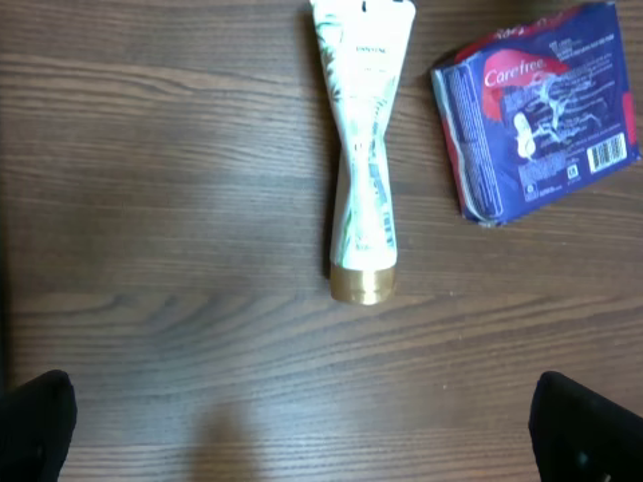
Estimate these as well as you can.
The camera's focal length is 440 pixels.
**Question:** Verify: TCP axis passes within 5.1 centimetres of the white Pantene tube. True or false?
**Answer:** False

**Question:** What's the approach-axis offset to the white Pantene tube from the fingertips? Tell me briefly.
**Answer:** About 24.5 centimetres along the axis.

